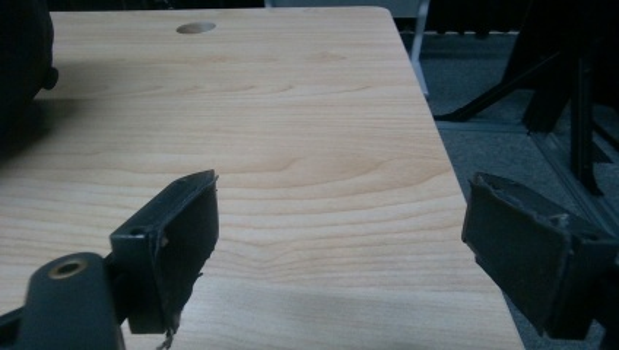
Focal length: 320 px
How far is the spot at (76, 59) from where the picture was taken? 34.3 centimetres.
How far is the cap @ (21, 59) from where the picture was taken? 18.8 centimetres.
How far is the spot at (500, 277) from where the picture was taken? 8.0 centimetres.
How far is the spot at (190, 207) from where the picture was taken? 7.5 centimetres.
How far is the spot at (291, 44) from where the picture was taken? 34.9 centimetres.
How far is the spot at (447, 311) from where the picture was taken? 12.5 centimetres.
